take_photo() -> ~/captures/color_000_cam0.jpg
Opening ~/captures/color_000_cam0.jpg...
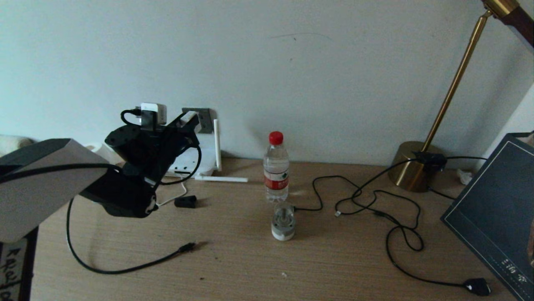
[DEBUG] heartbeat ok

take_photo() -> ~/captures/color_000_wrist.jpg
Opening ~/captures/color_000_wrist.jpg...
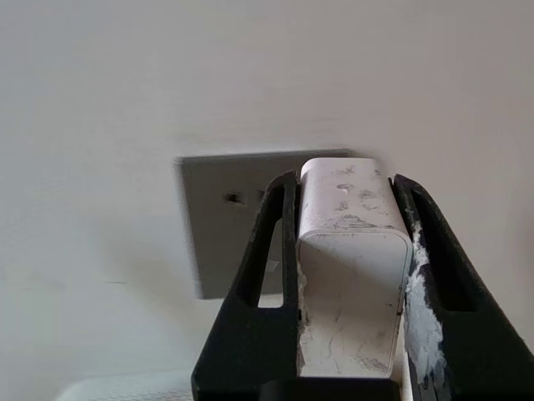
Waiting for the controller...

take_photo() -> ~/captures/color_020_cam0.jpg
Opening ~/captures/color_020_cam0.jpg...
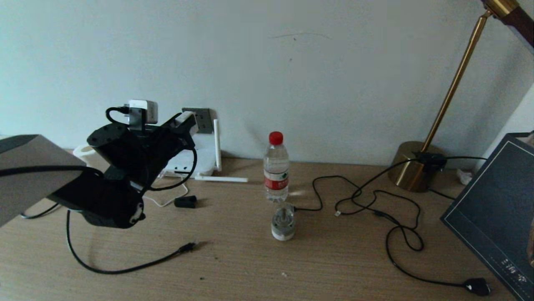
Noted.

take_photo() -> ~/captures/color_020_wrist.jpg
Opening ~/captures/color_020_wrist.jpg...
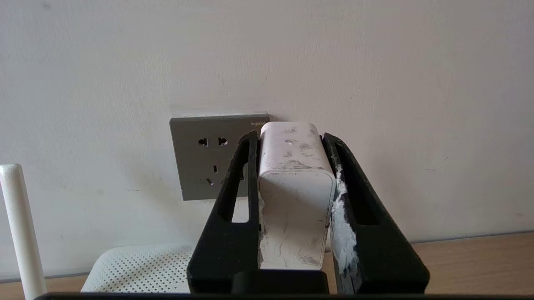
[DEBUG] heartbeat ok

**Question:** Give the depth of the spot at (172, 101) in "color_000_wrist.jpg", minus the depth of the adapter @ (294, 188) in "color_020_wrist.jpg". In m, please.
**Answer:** 0.105 metres

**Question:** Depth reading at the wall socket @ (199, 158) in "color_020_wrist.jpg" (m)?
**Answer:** 0.250 metres

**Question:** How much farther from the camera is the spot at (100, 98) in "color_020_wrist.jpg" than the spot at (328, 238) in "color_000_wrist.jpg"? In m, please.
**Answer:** 0.133 metres

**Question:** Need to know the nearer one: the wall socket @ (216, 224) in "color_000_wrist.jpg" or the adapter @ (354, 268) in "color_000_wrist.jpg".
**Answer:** The adapter

